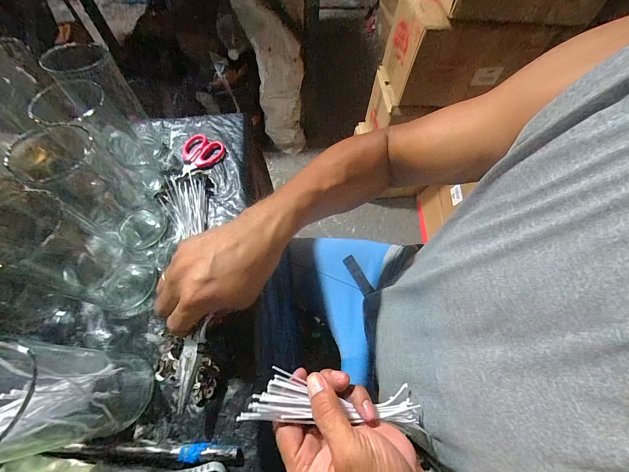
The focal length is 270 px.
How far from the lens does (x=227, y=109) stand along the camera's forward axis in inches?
47.80

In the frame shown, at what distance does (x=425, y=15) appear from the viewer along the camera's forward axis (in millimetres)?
672

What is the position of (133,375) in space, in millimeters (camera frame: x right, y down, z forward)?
(-180, 139, 264)

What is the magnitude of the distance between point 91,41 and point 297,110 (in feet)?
6.296

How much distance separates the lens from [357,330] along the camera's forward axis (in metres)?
0.498

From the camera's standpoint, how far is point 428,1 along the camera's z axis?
0.668 m

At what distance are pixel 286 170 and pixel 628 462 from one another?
55.11 inches

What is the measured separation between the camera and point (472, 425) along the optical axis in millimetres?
219

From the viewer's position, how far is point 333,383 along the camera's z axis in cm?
24.2

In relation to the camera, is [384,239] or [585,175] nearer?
[585,175]

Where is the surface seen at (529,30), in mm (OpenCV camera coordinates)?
(540, -515, 666)

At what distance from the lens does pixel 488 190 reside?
0.815 feet

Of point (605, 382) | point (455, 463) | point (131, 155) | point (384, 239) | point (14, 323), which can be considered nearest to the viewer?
point (605, 382)

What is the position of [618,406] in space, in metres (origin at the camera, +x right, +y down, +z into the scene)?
(0.160, 0.090, 0.140)

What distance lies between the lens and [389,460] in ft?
0.622

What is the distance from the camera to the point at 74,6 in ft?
5.832

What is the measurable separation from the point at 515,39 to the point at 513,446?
900mm

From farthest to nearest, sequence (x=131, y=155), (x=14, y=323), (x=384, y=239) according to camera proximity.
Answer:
(x=384, y=239) → (x=131, y=155) → (x=14, y=323)

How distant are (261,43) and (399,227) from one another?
939 mm

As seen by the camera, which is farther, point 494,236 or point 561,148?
point 494,236

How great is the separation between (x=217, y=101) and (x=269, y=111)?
0.227 meters

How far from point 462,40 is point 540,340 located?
799 mm

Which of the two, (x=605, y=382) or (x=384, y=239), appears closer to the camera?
(x=605, y=382)
